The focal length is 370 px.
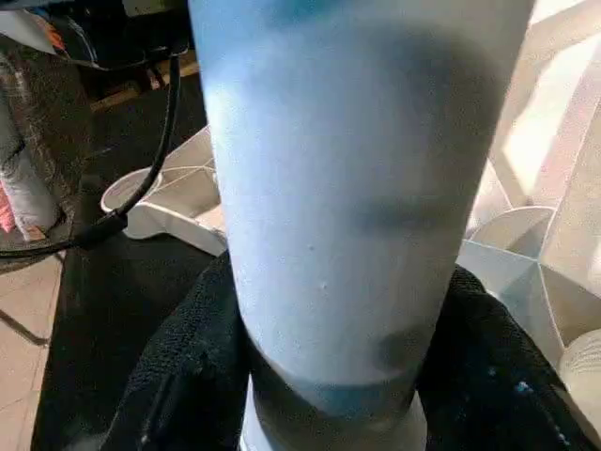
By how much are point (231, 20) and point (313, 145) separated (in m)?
0.02

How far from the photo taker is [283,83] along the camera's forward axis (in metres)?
0.04

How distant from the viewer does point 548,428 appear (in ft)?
0.17

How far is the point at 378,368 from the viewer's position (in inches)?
2.66

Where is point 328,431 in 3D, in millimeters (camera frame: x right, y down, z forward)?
(6, 43, 77)

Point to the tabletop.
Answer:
(103,310)

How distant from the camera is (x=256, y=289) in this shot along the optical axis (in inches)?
2.49

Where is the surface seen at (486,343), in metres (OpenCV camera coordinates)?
(0.033, 0.020, 0.065)

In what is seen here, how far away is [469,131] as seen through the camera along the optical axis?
0.05m

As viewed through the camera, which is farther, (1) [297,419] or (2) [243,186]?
(1) [297,419]

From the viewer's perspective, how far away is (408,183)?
48mm

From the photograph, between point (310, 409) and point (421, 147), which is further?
point (310, 409)

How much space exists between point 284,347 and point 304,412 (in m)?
0.02

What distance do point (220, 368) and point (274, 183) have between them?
37 mm

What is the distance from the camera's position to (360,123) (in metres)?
0.04

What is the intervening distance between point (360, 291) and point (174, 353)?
34mm

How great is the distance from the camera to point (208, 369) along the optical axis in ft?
0.21
